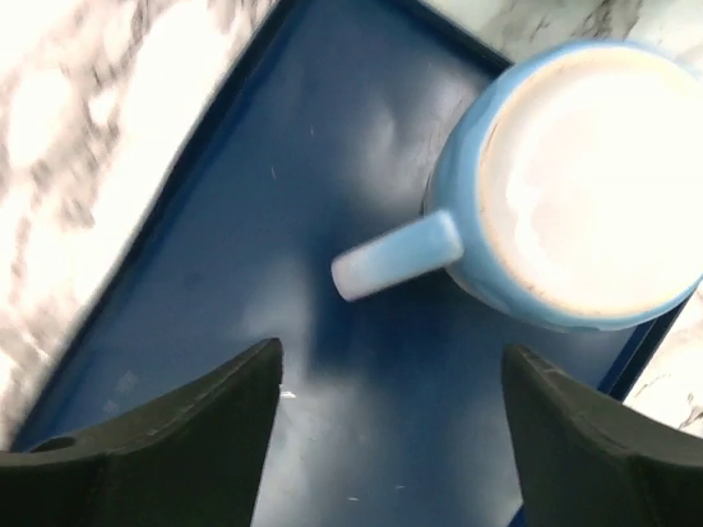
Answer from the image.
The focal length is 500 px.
Question: Which answer, left or right, is the mistaken side of the gripper where the mug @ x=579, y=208 sits in the camera view?
Answer: left

Question: Which way should the mug slide to reach the nearer side edge of the photo, left or right?
Answer: right

